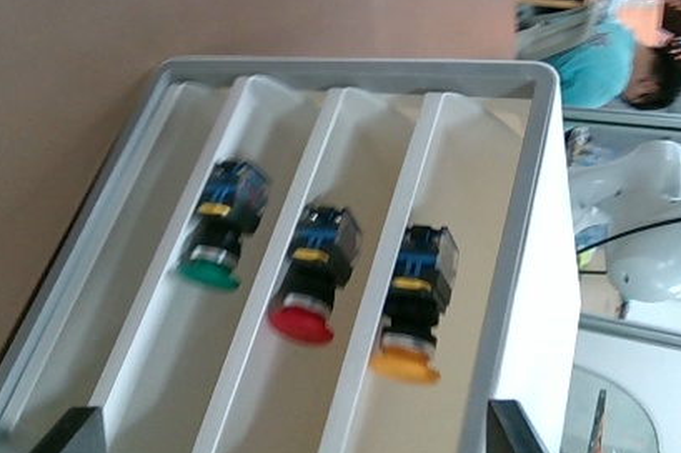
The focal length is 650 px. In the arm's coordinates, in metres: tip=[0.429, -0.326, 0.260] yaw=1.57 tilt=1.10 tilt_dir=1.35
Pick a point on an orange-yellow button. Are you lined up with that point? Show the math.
Orange-yellow button: at (413, 307)
Spot straight below the gripper: left of the picture
Offset right in the picture ≈ 0.160 m
Offset up in the picture ≈ -0.052 m
Picture right, in the arm's axes = (cos(yaw), sin(yaw)) = (cos(1.57), sin(1.57)) = (0.001, 1.000)
Picture up, in the arm's axes = (-sin(yaw), cos(yaw)) = (-1.000, 0.001)
Move = offset right * picture right + offset up * picture up = 0.160 * (0.001, 1.000) + (-0.052) * (-1.000, 0.001) = (0.052, 0.160) m
Goal = tip + move = (0.429, -0.326) + (0.052, 0.160) = (0.481, -0.166) m
Length of the move = sqrt(0.052^2 + 0.160^2) = 0.168 m
Lined up (within 0.02 m)? 0.168 >= 0.02, so no
